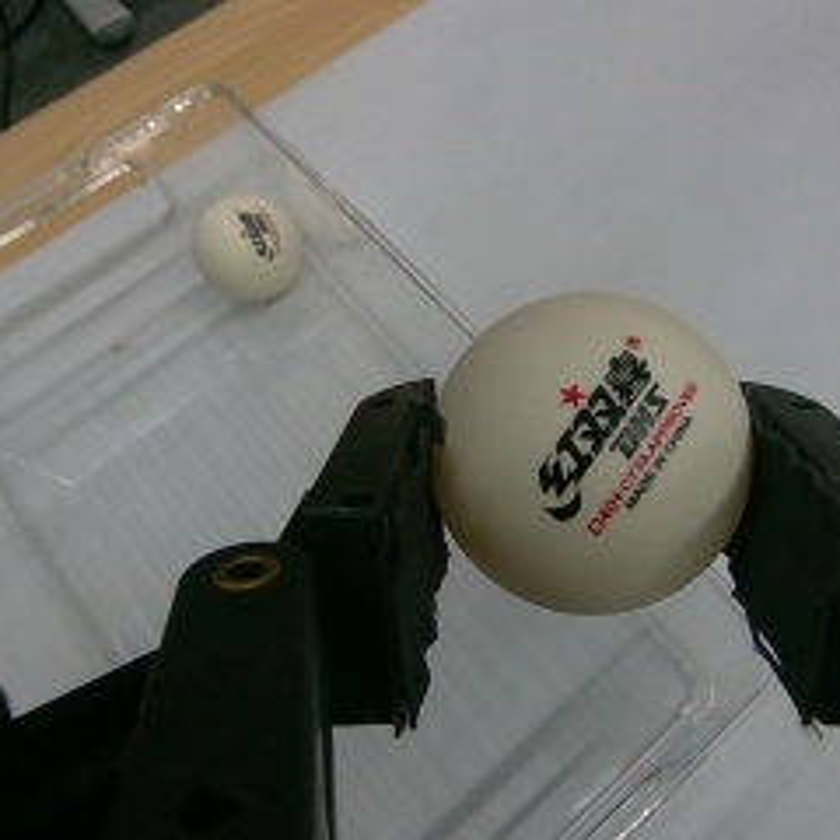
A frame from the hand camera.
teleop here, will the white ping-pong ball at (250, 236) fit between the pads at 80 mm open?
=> yes
